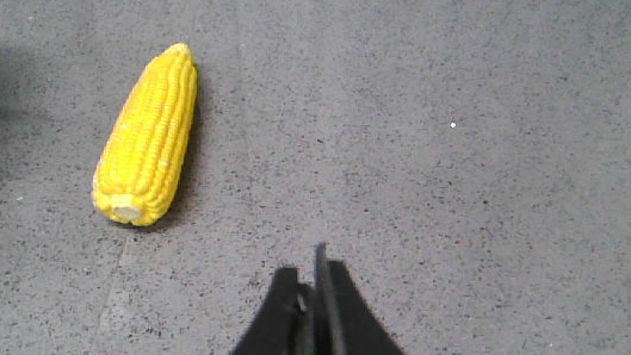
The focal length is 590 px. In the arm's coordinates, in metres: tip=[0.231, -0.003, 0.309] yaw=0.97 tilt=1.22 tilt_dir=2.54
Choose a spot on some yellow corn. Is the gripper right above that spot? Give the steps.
Yellow corn: at (135, 180)
Going straight down, the gripper lands: below the picture
Error right in the picture ≈ -0.107 m
Error up in the picture ≈ 0.190 m
Picture right, in the arm's axes = (cos(yaw), sin(yaw)) = (cos(0.97), sin(0.97)) = (0.565, 0.825)
Picture up, in the arm's axes = (-sin(yaw), cos(yaw)) = (-0.825, 0.565)
Move = error right × picture right + error up × picture up = -0.107 × (0.565, 0.825) + 0.190 × (-0.825, 0.565) = (-0.217, 0.019) m
Target = tip + move = (0.231, -0.003) + (-0.217, 0.019) = (0.014, 0.016) m
Distance to move = √((-0.217)² + 0.019²) = 0.218 m
Lined up (within 0.02 m)? 0.218 ≥ 0.02, so no
